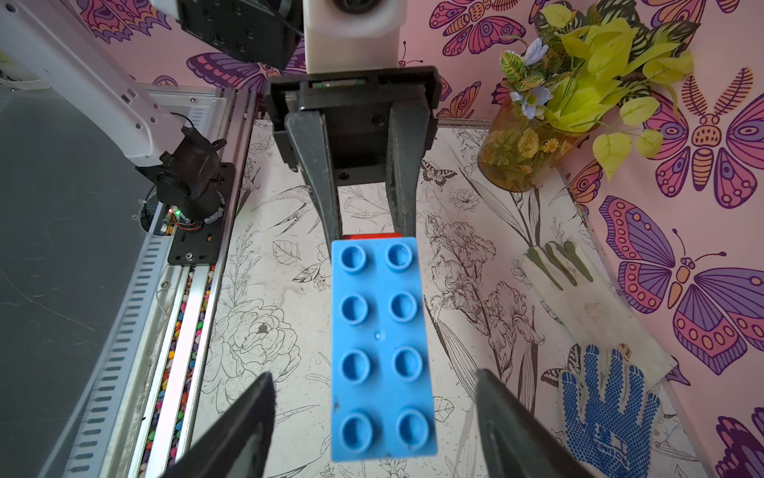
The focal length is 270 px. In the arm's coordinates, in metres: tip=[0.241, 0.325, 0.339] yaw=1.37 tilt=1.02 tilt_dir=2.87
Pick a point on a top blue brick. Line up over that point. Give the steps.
Top blue brick: pixel (383, 415)
Where the gripper would land: (377, 388)
Offset right in the image ≈ 0.000 m
Offset up in the image ≈ -0.007 m
Image right, in the arm's axes = (cos(yaw), sin(yaw)) = (cos(1.37), sin(1.37)) = (0.199, 0.980)
Image up, in the arm's axes = (-sin(yaw), cos(yaw)) = (-0.980, 0.199)
Move = offset right × image right + offset up × image up = 0.000 × (0.199, 0.980) + (-0.007) × (-0.980, 0.199) = (0.007, -0.001) m
Target = tip + move = (0.241, 0.325) + (0.007, -0.001) = (0.248, 0.324) m
Distance to move = √(0.007² + (-0.001)²) = 0.007 m
Lined up to begin with (within 0.02 m)? 0.007 < 0.02, so yes
